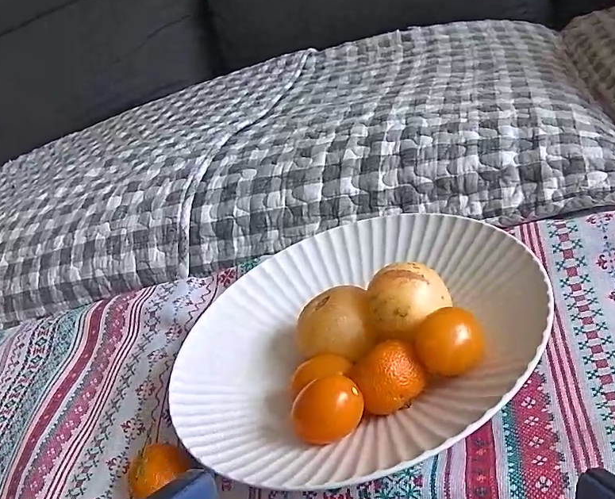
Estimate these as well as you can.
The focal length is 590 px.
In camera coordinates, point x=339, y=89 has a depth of 67.3 centimeters.
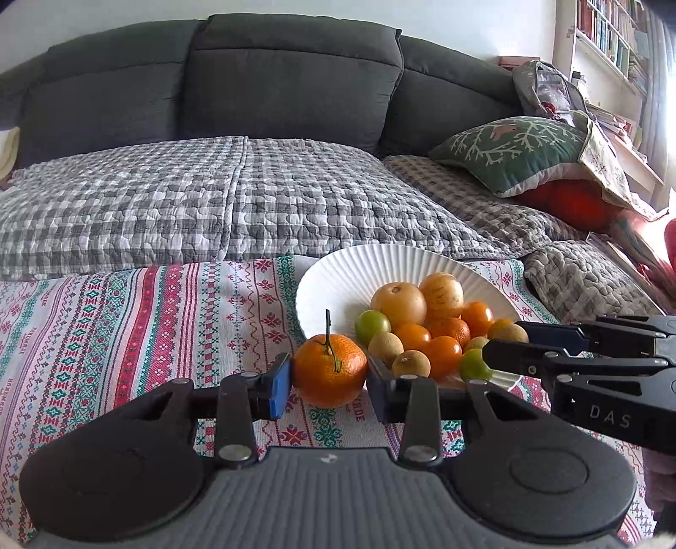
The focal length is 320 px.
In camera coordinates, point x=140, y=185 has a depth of 36.2 centimeters.
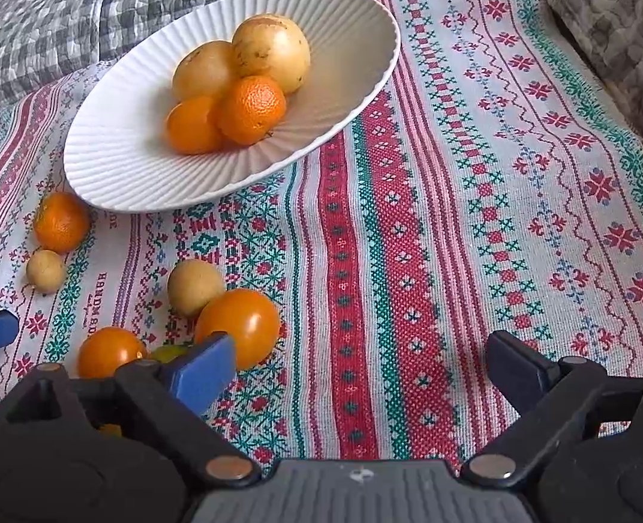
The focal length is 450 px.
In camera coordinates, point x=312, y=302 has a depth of 19.0 centimeters.
